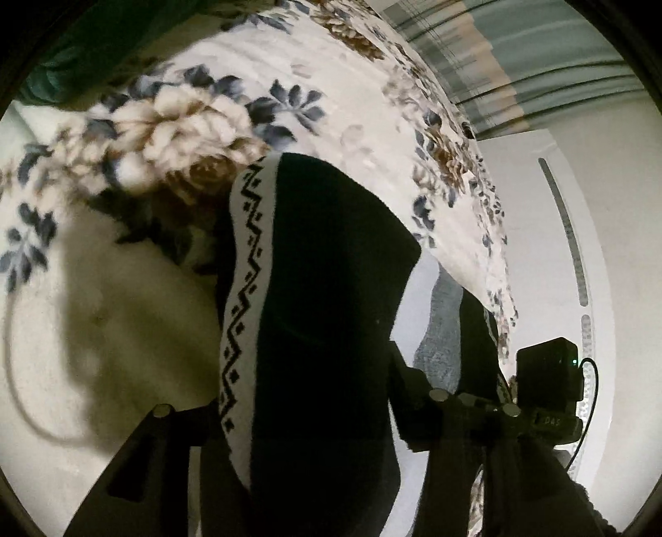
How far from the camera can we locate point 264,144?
132 mm

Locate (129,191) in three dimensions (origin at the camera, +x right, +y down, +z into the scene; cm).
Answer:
(-8.8, -3.9, 7.9)

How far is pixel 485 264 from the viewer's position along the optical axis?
0.430 meters

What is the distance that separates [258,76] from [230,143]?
7.3cm

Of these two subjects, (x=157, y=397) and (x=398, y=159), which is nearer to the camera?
(x=157, y=397)

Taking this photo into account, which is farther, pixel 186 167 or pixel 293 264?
pixel 186 167

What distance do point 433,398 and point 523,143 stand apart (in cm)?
130.5

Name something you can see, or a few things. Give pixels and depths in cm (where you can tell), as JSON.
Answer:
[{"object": "black knitted garment", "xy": [323, 289], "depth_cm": 7.4}, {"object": "floral blanket", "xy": [174, 124], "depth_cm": 9.3}, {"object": "thin cable", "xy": [596, 386]}]

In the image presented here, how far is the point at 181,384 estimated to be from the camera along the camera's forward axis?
0.278ft

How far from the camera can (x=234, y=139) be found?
0.388 ft

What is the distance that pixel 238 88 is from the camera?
121 mm

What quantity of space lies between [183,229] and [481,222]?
545 millimetres

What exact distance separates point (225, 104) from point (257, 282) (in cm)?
12.2

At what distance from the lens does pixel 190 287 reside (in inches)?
3.77

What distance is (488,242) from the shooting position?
1.568ft

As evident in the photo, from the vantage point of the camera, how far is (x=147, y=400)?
7.3cm

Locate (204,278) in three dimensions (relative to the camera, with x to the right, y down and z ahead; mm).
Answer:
(-56, -1, 101)

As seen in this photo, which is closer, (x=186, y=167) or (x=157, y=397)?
(x=157, y=397)
